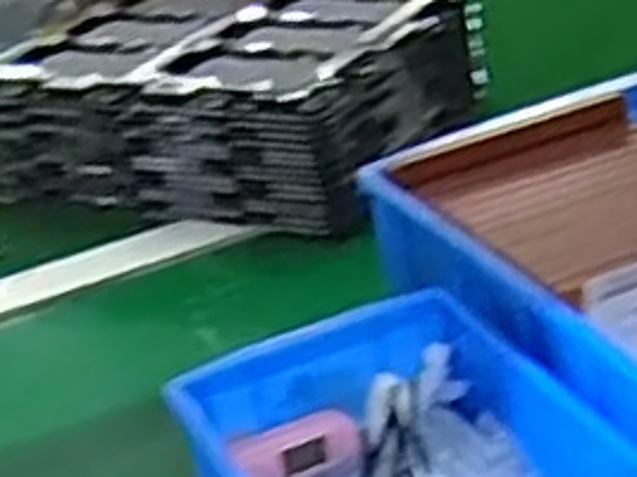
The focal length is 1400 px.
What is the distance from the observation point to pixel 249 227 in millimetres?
856

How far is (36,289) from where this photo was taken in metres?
0.88

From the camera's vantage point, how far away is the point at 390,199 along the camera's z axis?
2.206 ft

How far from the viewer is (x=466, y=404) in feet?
2.02

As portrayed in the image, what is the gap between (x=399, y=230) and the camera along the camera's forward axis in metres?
0.69

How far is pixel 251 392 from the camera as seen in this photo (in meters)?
0.60

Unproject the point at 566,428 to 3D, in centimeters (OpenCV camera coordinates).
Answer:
(9.9, 7.6, 55.4)

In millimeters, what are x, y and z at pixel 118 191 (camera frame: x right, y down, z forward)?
(-124, -29, 890)

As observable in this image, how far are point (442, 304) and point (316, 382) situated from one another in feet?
0.21

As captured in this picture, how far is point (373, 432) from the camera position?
0.57m

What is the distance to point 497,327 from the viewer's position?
0.61 metres

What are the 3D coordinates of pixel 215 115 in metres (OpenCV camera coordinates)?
(-0.058, -0.071, 0.817)

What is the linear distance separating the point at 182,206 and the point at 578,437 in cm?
38.0

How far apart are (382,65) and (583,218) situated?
161mm

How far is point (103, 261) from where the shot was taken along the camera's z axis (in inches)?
34.52

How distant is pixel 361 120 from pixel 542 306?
0.28 metres
